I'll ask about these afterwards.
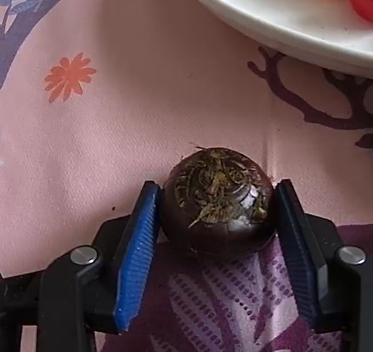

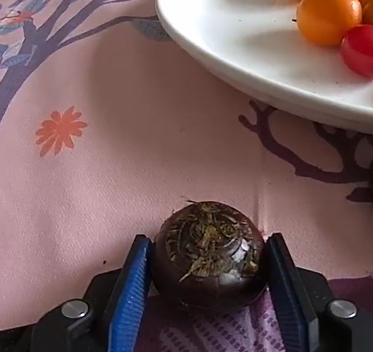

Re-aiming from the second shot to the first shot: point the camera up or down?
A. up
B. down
B
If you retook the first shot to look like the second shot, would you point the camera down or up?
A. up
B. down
A
